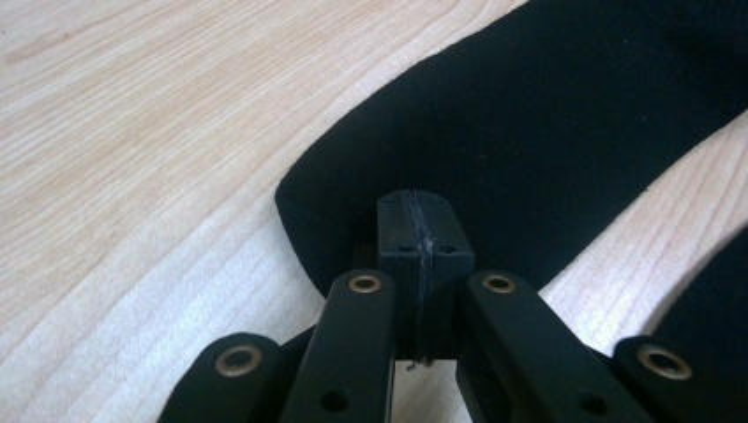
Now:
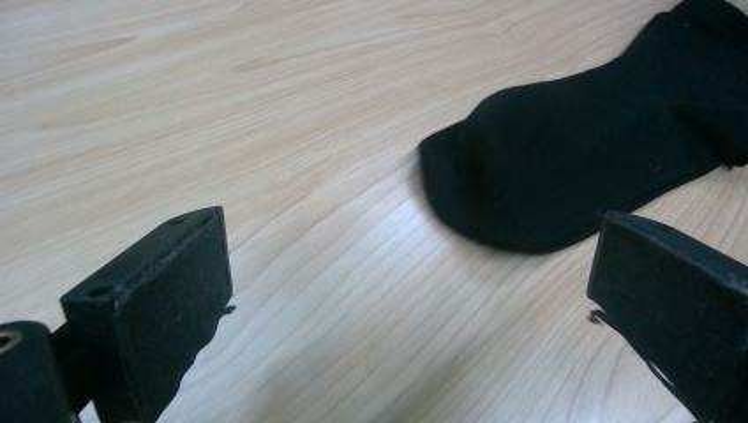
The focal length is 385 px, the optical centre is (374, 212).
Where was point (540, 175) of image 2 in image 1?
[446, 160]
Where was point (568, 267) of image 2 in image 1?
hidden
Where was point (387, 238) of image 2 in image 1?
[219, 307]
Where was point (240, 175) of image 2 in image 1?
[9, 240]
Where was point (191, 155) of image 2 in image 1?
out of view
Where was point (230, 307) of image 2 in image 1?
out of view
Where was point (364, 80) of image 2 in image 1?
[198, 43]
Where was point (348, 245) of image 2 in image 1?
[162, 330]
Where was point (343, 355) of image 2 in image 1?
out of view
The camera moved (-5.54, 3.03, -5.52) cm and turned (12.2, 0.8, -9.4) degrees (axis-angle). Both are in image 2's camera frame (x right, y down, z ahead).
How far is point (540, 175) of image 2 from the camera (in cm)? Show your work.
Match in image 1: (446, 160)
Lens distortion: small
Without the rotation = (446, 160) rotated by (-12.2, -0.8, 9.4) degrees = (441, 254)
Disparity in x = 441 - 540 = -99 px
Pixels from centre = 441 - 374 = 67 px
Depth = (focal length * move right - pixels from centre * move ahead) / disparity = (385 * (-5.54) - 67 * (-5.52)) / (-99) = (-2132.9 - (-369.84)) / (-99) = -1763.06 / (-99) = 17.8 cm
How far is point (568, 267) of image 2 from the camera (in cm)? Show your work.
Match in image 1: hidden, so can't triangulate
Estimated depth ~ 15.5 cm
